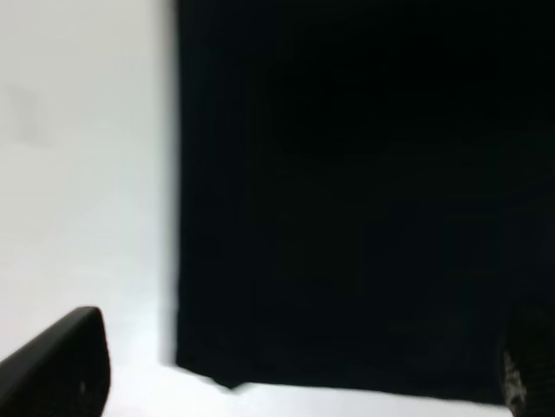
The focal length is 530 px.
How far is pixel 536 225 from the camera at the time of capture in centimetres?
24.6

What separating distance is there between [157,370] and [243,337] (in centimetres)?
5.8

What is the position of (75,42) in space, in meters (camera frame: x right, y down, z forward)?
(-0.096, -0.078, 0.254)

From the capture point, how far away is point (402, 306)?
261 millimetres

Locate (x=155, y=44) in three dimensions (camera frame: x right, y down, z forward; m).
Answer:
(-0.054, -0.072, 0.238)

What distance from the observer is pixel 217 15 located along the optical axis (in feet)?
0.733

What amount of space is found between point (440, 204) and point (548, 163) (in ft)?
0.160

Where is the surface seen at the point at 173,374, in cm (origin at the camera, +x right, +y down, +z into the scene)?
(-5.6, 9.3, 29.1)

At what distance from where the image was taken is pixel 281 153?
9.39 inches

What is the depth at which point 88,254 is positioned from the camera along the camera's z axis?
0.281 meters

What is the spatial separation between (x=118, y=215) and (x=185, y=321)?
65 mm

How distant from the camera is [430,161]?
0.239 m

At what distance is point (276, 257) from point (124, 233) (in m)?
0.083

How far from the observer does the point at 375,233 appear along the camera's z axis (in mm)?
249

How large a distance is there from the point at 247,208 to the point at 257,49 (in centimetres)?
7.1

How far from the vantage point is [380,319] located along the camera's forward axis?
0.866 feet

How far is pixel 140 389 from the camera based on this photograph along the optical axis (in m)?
0.295

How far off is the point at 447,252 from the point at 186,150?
0.132 m
